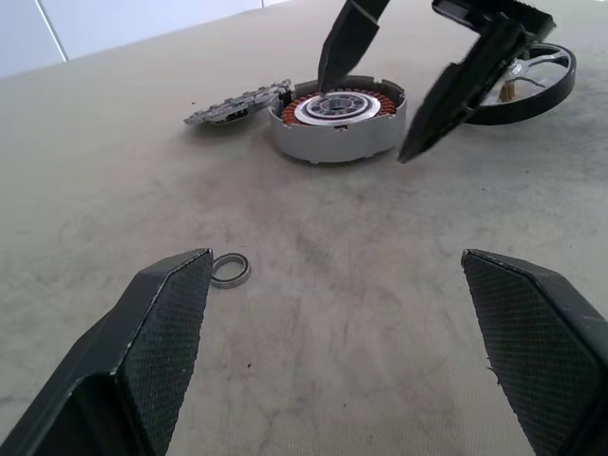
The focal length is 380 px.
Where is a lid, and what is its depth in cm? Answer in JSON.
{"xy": [233, 104], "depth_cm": 28.6}
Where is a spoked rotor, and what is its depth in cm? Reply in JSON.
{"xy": [537, 82], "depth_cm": 23.4}
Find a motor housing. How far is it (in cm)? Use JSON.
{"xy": [337, 119], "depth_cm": 23.2}
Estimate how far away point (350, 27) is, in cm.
21.6
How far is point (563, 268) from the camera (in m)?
0.149
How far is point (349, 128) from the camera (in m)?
0.214
